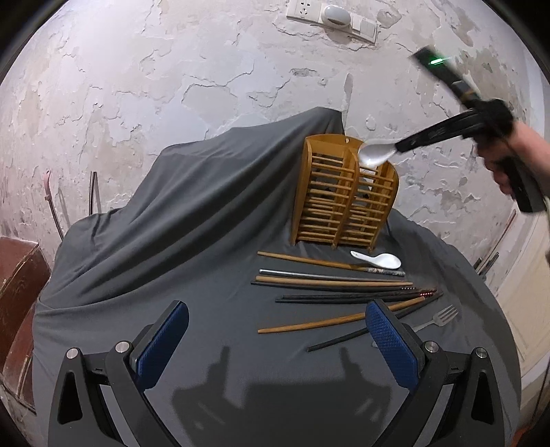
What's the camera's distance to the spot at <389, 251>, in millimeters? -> Somewhere near 344 millimeters.
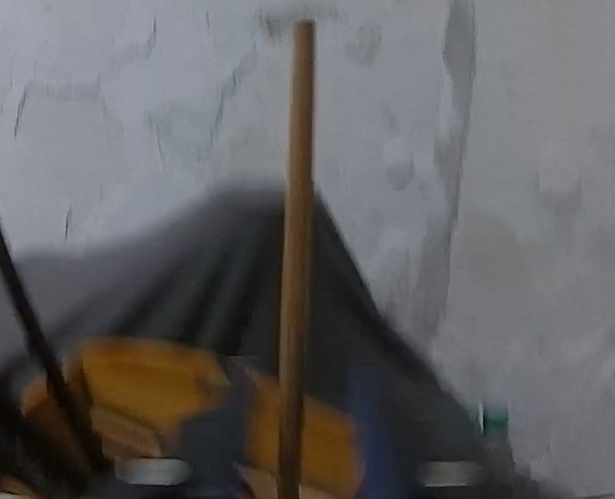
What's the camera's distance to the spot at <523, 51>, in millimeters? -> Somewhere near 342 millimeters.
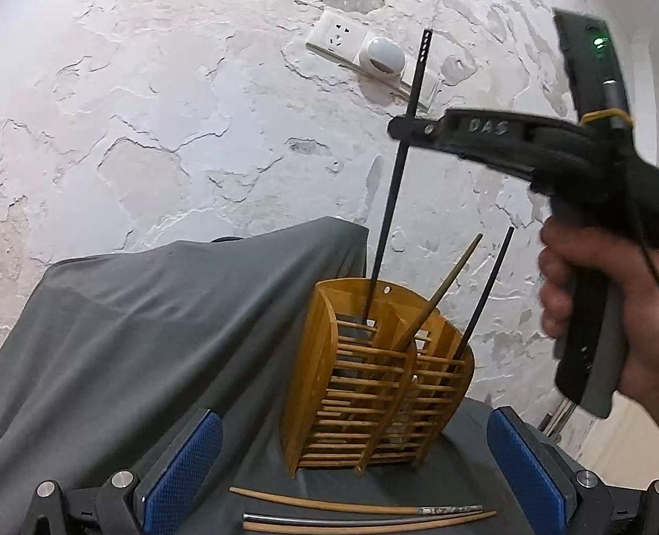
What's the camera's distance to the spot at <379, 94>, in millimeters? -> Somewhere near 500 millimeters.
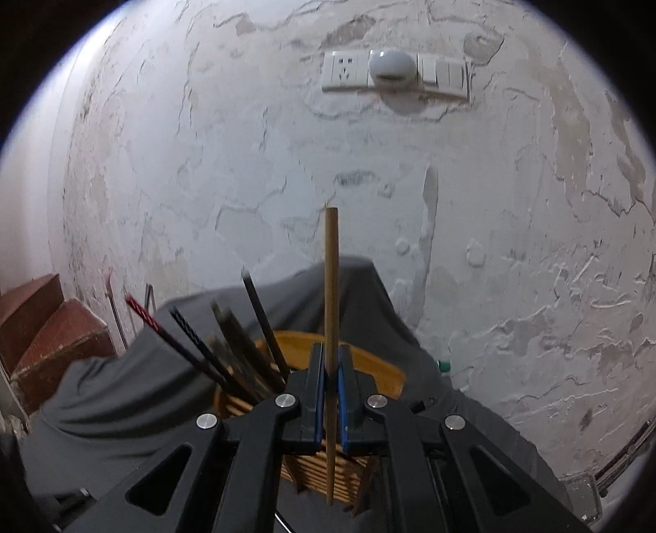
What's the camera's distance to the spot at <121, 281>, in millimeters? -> Somewhere near 762 millimeters.
